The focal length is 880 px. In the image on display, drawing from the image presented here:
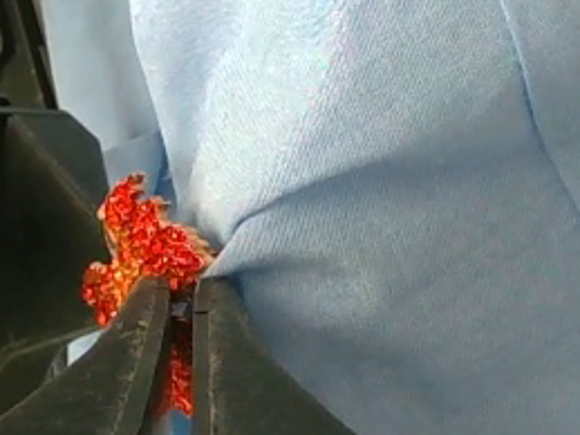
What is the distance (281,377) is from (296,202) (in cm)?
6.2

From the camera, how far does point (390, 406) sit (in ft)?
0.580

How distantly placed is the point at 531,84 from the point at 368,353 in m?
0.064

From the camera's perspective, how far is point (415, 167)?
0.170 metres

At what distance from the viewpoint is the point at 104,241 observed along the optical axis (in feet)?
0.574

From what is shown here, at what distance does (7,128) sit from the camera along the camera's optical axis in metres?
0.219

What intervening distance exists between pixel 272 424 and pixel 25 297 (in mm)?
136

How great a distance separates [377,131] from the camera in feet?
0.536

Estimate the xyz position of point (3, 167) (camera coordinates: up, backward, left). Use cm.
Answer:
(1.3, -22.0, 7.3)

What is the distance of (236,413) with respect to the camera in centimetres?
8.9

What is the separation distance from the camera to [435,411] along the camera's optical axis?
0.182 meters

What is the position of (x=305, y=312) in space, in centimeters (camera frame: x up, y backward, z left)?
(-1.7, -16.2, -0.3)

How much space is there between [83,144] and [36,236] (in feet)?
0.097

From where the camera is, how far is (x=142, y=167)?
384 millimetres

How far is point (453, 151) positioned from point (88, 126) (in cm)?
32.8

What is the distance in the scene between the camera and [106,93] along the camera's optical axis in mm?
448

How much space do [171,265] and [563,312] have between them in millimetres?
98

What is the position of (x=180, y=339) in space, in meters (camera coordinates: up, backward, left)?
(-0.020, -0.143, 0.018)
